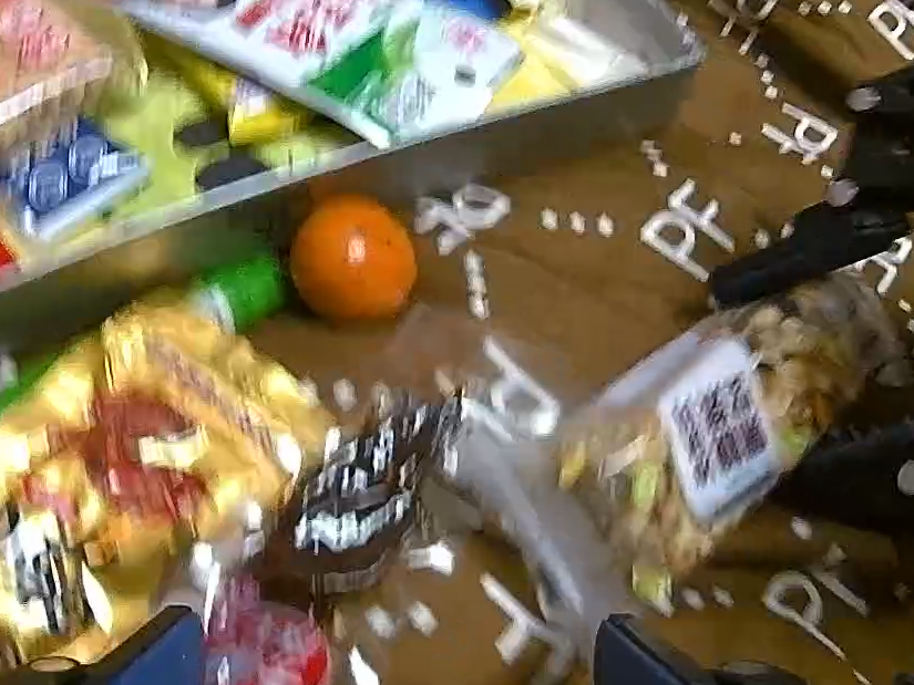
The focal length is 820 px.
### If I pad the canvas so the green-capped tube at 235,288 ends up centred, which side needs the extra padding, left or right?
left

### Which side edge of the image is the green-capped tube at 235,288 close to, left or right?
left

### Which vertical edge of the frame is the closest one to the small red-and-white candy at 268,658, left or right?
left

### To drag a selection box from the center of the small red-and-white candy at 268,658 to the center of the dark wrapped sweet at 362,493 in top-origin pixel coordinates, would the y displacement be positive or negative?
negative

